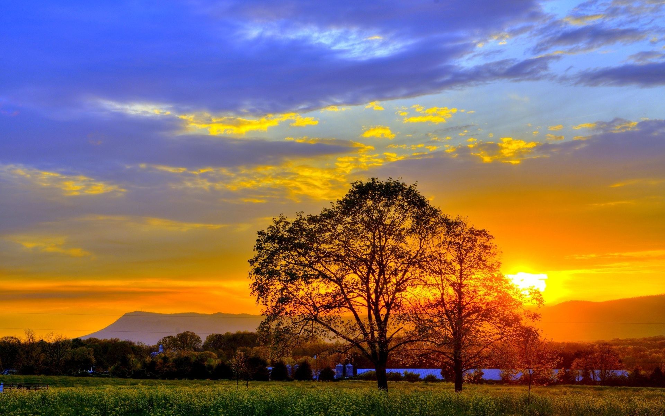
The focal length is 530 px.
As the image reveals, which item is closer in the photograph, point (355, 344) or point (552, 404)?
point (552, 404)

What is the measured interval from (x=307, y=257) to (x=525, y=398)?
17749mm

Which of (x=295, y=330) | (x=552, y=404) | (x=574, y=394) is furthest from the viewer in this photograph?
(x=574, y=394)

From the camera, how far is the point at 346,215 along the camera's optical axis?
136 feet

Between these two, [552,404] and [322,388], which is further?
[322,388]

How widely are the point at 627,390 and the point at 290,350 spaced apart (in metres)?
54.0

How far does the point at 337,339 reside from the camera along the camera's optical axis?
43656 millimetres

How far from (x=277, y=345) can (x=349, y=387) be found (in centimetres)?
2954

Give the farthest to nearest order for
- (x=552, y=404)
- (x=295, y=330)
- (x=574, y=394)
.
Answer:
(x=574, y=394) → (x=295, y=330) → (x=552, y=404)

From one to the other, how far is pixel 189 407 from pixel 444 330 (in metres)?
20.2

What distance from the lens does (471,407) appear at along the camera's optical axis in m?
30.7

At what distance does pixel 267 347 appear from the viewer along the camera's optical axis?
40.1 metres

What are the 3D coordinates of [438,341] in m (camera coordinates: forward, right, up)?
(40.56, 8.07, -10.15)

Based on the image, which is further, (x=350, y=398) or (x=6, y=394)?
(x=6, y=394)

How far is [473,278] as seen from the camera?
1815 inches

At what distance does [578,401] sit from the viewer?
109 feet

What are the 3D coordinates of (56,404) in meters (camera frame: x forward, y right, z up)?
(34.72, -17.98, -12.78)

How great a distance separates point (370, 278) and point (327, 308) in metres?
4.20

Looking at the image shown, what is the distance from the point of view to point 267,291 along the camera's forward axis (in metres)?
39.0

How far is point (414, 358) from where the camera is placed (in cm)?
4406

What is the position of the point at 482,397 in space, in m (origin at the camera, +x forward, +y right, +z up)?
(34.16, 9.66, -12.15)

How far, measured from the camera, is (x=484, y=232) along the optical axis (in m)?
46.4

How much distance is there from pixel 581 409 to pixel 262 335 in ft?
71.3
